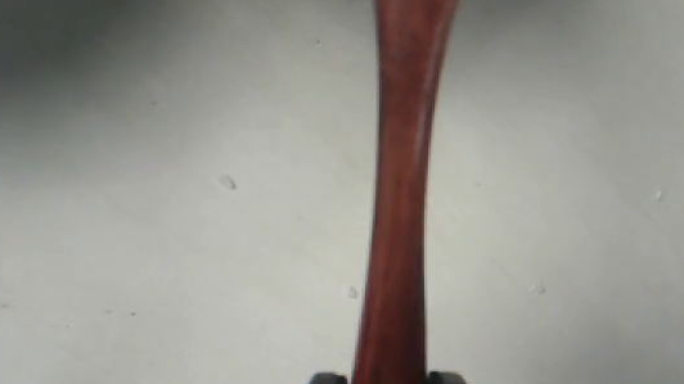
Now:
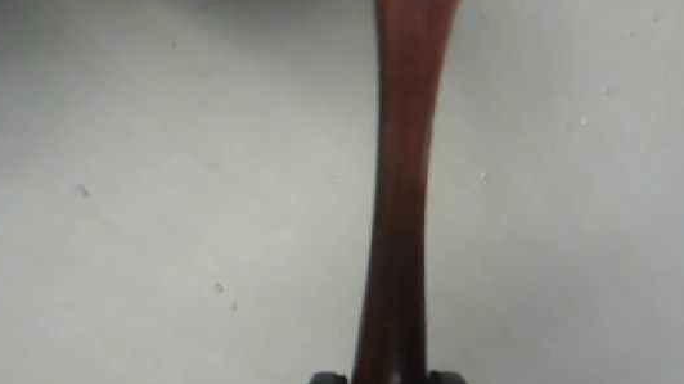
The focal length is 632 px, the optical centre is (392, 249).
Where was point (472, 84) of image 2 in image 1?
[648, 86]
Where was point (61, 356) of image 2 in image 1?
[205, 343]
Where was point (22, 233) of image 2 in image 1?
[176, 219]
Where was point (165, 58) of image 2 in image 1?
[310, 54]
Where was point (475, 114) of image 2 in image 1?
[651, 123]
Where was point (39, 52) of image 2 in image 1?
[196, 46]
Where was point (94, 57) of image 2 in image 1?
[245, 52]
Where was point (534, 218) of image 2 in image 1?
out of view
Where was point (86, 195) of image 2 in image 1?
[233, 188]
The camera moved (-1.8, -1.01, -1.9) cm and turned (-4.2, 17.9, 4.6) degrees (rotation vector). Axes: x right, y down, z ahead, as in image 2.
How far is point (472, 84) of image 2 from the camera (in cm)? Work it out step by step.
Match in image 1: (648, 86)
Lens distortion: small
Without the rotation = (648, 86) rotated by (4.2, -17.9, -4.6) degrees = (426, 37)
Parallax in y = 37 - 84 = -47 px
Pixels from centre = 37 - 249 = -212 px
Depth = (focal length × move down - pixels from centre × move ahead) / parallax = (632 × (-1.01) - (-212) × (-1.9)) / (-47) = (-638.32 - 402.8) / (-47) = -1041.12 / (-47) = 22.2 cm
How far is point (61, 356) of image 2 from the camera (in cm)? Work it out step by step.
Match in image 1: (205, 343)
Lens distortion: small
Without the rotation = (205, 343) rotated by (4.2, -17.9, -4.6) degrees = (-29, 332)
Parallax in x = -29 - 61 = -90 px
Pixels from centre = -29 - 392 = -421 px
Depth = (focal length × move right - pixels from centre × move ahead) / parallax = (632 × (-1.8) - (-421) × (-1.9)) / (-90) = (-1137.6 - 799.9) / (-90) = -1937.5 / (-90) = 21.5 cm
